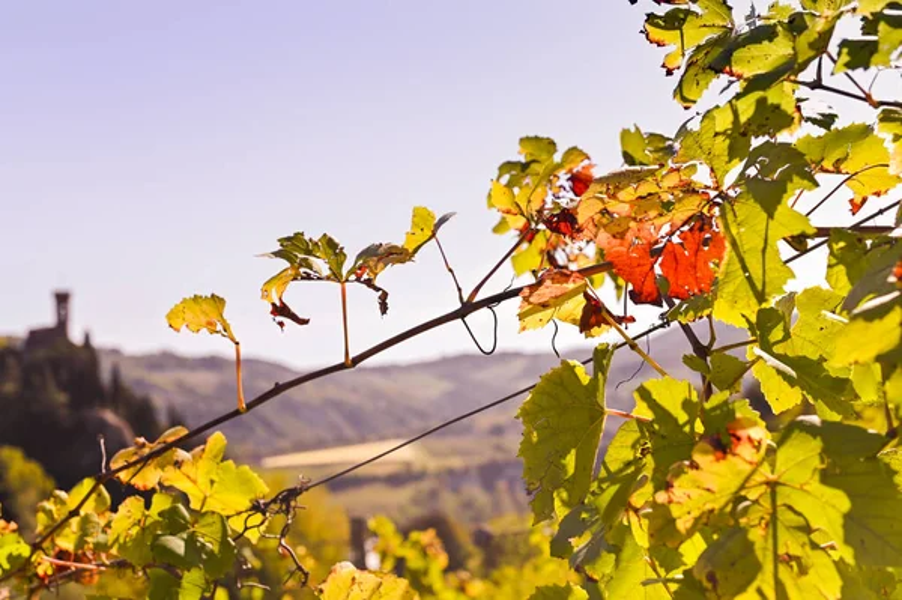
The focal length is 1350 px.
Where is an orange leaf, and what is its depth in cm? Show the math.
Position in the image: (692, 260)
Edges: (674, 296), (710, 224)
Apparent span = sqrt((710 - 674)**2 + (296 - 224)**2) = 80 px
Real span ~ 6.2 cm
Distance = focal length * real span / apparent span = 1350 * 6.2 / 80 = 104.6 cm
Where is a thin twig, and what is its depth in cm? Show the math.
Position in the image: (475, 412)
Edges: (304, 487), (668, 325)
Apparent span = sqrt((668 - 304)**2 + (487 - 325)**2) = 398 px
Real span ~ 30.9 cm
Distance = focal length * real span / apparent span = 1350 * 30.9 / 398 = 104.8 cm
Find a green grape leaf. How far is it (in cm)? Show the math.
Position in the image: (562, 435)
Edges: (541, 521), (599, 346)
Apparent span = sqrt((599 - 541)**2 + (521 - 346)**2) = 184 px
Real span ~ 14.1 cm
Distance = focal length * real span / apparent span = 1350 * 14.1 / 184 = 103.5 cm
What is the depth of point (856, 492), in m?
1.015
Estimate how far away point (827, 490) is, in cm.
101.5
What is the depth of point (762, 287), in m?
1.028
